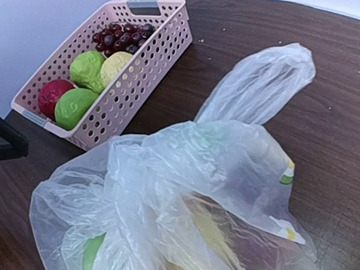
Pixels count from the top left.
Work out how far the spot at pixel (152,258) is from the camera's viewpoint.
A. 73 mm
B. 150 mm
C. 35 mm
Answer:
B
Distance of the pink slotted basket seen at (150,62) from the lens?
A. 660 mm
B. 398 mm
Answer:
B
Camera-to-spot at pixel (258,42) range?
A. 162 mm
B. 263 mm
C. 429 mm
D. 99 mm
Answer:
C
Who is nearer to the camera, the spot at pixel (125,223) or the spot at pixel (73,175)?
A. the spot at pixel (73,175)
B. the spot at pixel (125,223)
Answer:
B
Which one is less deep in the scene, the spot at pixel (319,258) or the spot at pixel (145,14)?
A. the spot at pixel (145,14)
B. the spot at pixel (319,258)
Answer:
B
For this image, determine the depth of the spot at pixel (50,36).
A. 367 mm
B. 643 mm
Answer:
B
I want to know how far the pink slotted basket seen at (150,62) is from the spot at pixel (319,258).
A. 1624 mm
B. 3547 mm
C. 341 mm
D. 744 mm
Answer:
C
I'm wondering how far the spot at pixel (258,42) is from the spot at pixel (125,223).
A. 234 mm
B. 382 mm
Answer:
B
